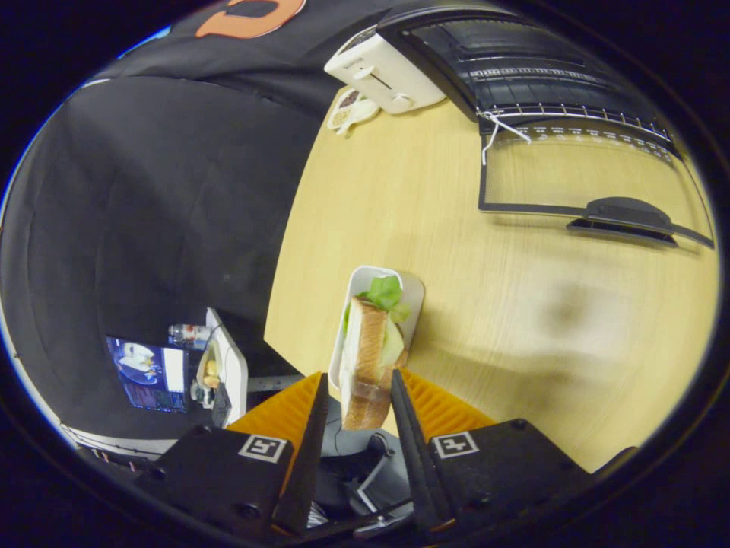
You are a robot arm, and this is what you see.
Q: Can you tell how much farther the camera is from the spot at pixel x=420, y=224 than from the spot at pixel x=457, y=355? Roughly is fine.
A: My estimate is 6 centimeters.
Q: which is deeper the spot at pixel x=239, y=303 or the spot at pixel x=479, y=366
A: The spot at pixel x=239, y=303 lies farther out.
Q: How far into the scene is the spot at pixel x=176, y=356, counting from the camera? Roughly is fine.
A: The camera is 72 centimeters from the spot at pixel x=176, y=356.
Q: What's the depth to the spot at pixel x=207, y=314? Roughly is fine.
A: The depth is 94 centimeters.
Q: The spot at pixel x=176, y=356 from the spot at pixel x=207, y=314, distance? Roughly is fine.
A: Around 29 centimeters.
